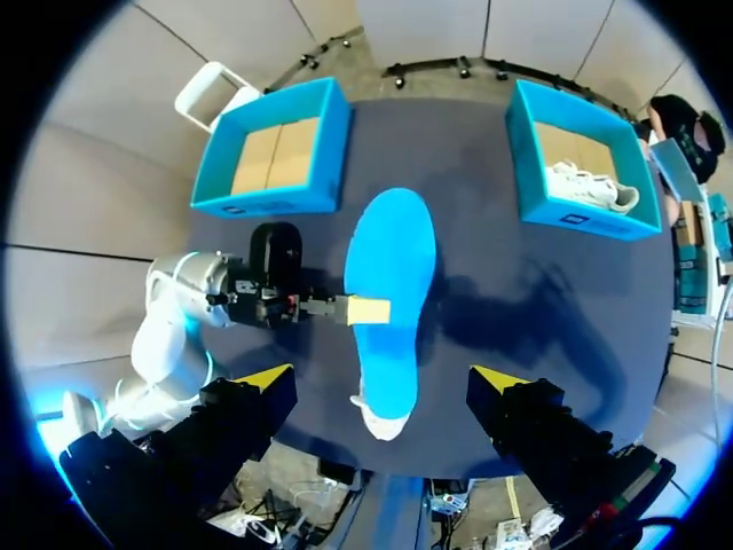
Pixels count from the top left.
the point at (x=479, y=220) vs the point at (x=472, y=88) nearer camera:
the point at (x=479, y=220)
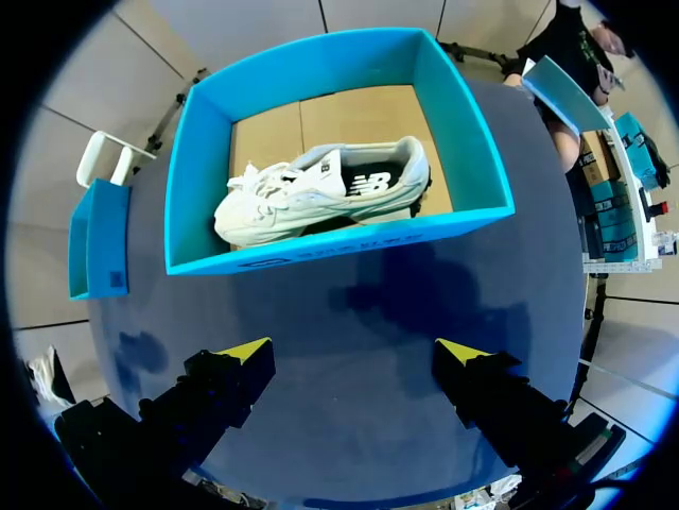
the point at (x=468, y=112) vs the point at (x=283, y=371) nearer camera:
the point at (x=468, y=112)
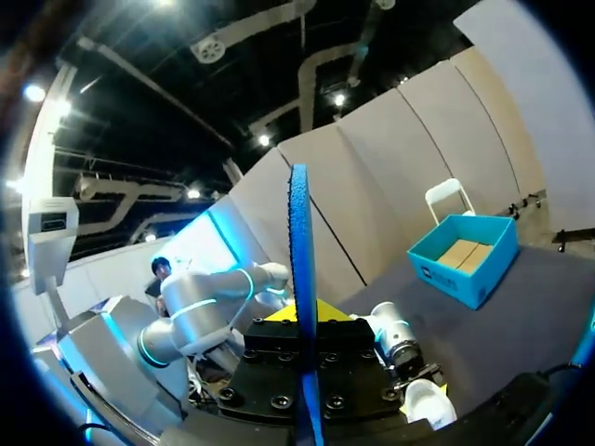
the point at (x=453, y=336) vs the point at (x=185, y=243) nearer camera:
the point at (x=453, y=336)
